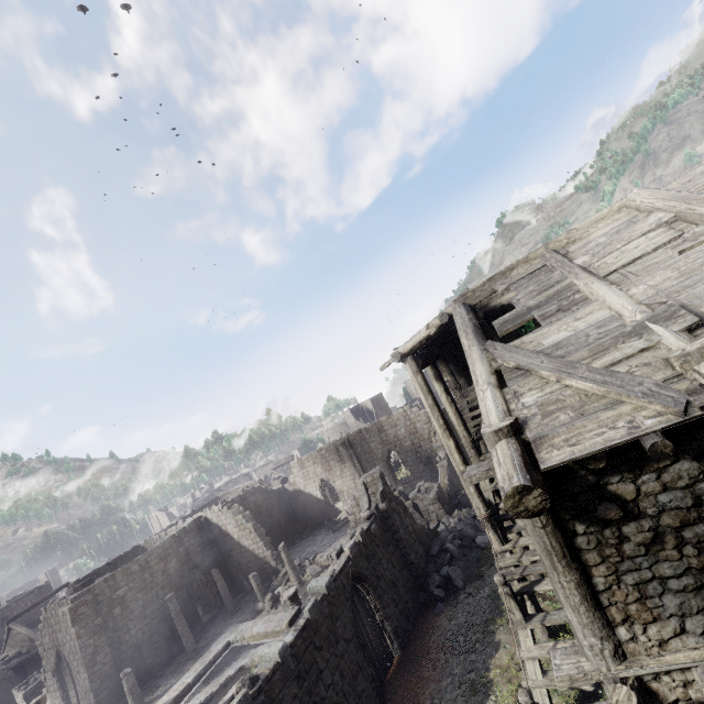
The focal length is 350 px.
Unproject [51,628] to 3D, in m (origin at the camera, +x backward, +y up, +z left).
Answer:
(-22.05, -17.33, 18.84)

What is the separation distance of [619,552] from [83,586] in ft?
127

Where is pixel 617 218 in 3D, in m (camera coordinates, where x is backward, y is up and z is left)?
(-8.14, 3.09, -6.14)

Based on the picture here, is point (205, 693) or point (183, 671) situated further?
point (183, 671)

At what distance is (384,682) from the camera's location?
12.1 m

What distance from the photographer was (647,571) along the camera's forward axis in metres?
4.61

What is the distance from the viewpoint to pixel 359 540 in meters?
13.9

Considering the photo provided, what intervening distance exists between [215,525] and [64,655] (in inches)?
425

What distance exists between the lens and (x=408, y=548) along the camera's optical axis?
15.9 m

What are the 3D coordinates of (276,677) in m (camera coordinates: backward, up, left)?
(-8.87, -8.19, 1.90)

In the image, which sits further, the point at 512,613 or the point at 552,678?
the point at 512,613

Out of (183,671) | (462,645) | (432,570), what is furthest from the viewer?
(183,671)

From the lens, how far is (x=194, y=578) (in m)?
28.3

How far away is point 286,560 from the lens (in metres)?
22.7

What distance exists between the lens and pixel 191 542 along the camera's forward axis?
92.4 feet

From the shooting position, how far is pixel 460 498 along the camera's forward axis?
22.7 meters

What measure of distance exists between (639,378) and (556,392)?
105 centimetres

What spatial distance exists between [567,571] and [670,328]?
12.0 feet

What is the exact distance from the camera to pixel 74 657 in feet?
66.7

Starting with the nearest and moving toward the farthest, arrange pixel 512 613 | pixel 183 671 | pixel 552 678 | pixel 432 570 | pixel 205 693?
pixel 552 678 → pixel 512 613 → pixel 432 570 → pixel 205 693 → pixel 183 671

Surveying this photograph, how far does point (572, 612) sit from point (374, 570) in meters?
10.5

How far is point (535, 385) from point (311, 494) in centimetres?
3474

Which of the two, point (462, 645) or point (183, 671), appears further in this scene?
point (183, 671)
